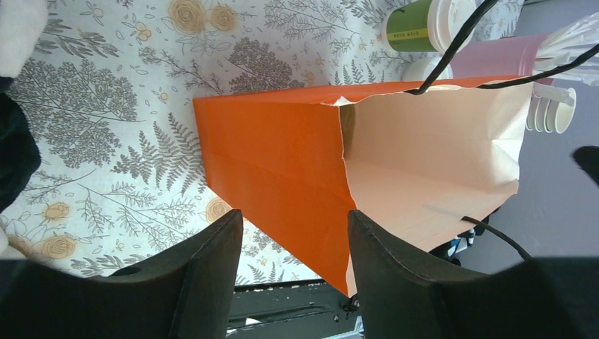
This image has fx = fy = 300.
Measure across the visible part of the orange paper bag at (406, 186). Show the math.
Real size: about 29.5 cm
Opposite edges: (222, 197), (517, 180)
Size in pixels = sqrt((517 - 222)^2 + (197 - 180)^2) = 295 px
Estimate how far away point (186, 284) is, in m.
0.073
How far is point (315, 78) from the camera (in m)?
0.446
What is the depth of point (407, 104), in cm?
34.4
